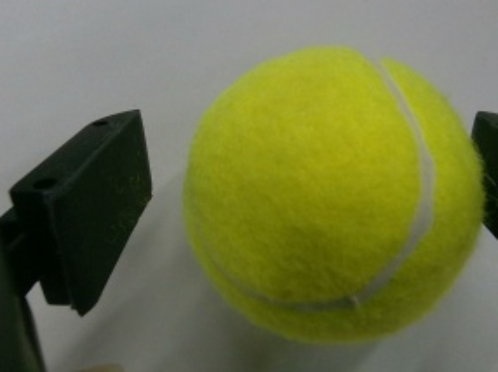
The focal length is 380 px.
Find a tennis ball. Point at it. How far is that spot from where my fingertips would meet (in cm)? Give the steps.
Where the fingertips would meet: at (298, 147), depth: about 10.8 cm
Tennis ball: at (335, 195), depth: about 5.9 cm
Ahead = object depth - fingertip depth = 5.9 - 10.8 = -4.9 cm
Right of the fingertips: about 0.4 cm
Down from the fingertips: about 1.0 cm
Distance = sqrt(ahead^2 + right^2 + down^2) = sqrt((-4.9)^2 + 0.4^2 + 1.0^2) = 5.0 cm
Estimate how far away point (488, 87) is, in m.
0.151
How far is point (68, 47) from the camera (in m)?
0.134
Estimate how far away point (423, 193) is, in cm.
6.2
